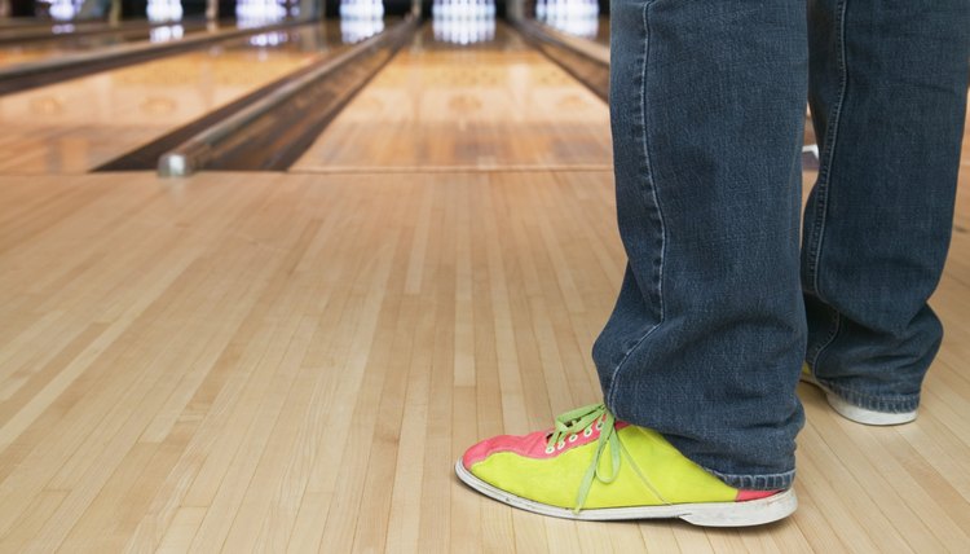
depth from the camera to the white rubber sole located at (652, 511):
153.7 cm.
